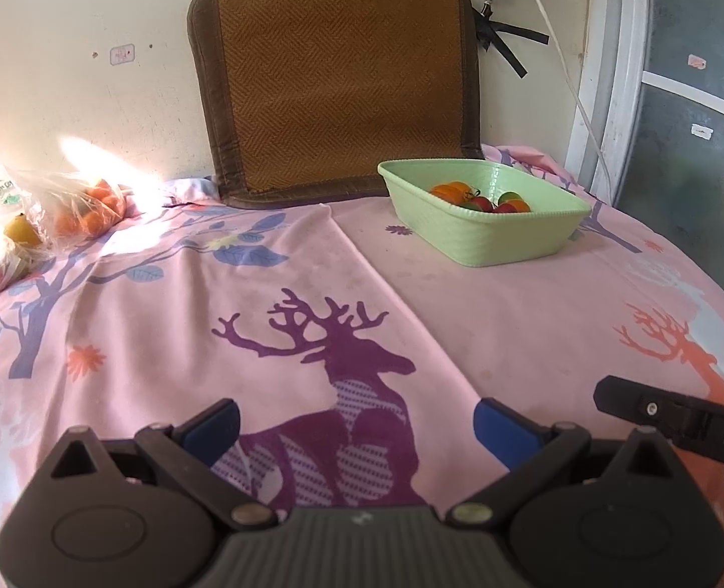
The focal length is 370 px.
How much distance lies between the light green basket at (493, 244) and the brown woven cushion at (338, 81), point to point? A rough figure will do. My estimate is 0.31 m.
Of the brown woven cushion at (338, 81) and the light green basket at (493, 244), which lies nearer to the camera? The light green basket.
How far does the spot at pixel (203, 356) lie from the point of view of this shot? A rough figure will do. Looks like 0.20 m.
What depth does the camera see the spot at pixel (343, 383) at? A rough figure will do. The spot at pixel (343, 383) sits about 0.19 m away.
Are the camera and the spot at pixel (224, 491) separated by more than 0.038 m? Yes.
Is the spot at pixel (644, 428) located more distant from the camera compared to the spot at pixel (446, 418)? No.
